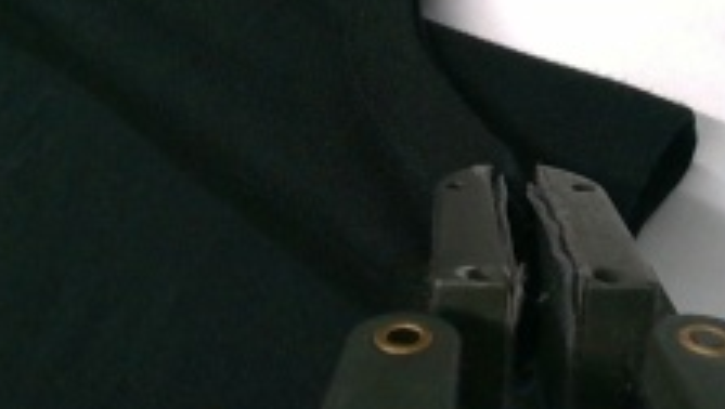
Is point <190, 193> nearer the camera than point <255, 342>, or is it the reverse?
The nearer one is point <255, 342>.
If I drew a straight line from point <164, 381> to point <645, 238>, how long would it be? (in millimeters) No need to be exact.
107 millimetres
I'm checking: point <645, 238> further than 200 millimetres from the camera? (yes/no)
No
I need the depth offset of point <183, 248> relative to point <473, 186>, please. (in millimeters) No need to be exact.
By about 85 millimetres.
Depth estimate for point <164, 381>, please. (in millimeters) No need to be exact.
I'd say 162 millimetres.
